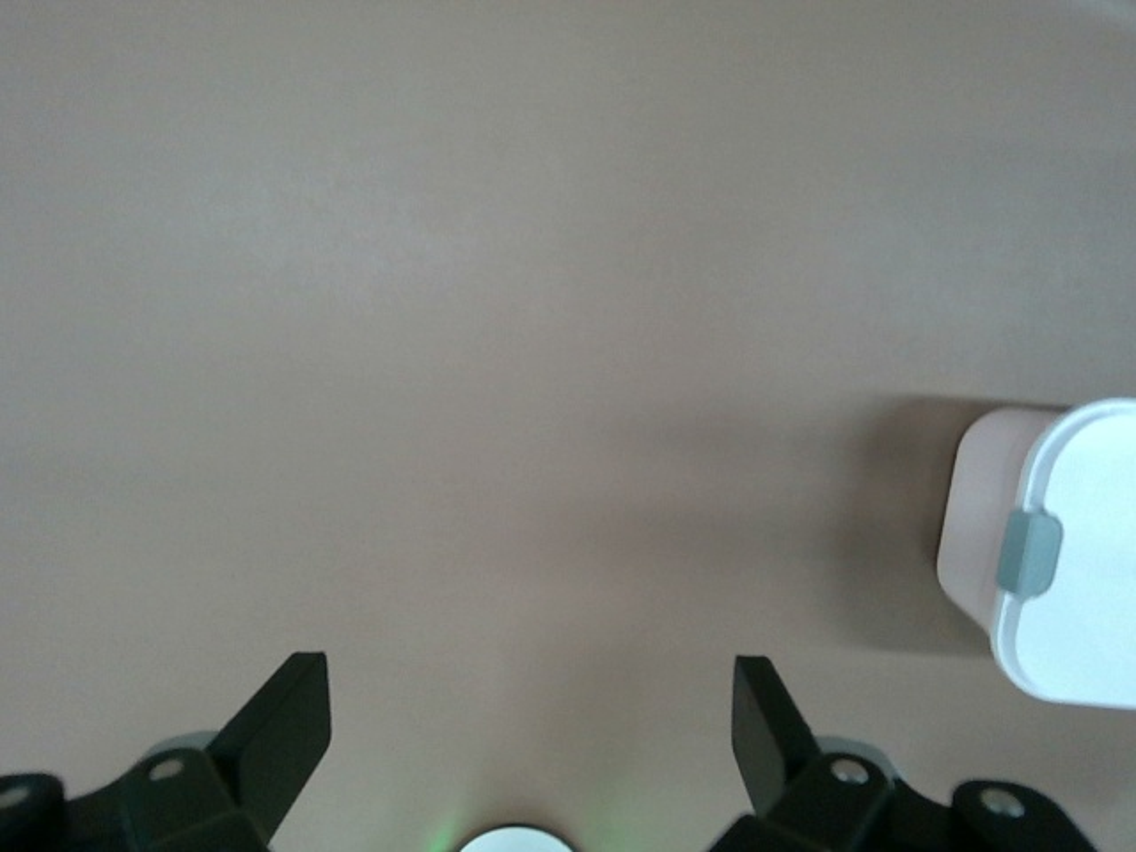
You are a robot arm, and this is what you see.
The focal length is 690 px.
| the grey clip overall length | 0.07 meters |
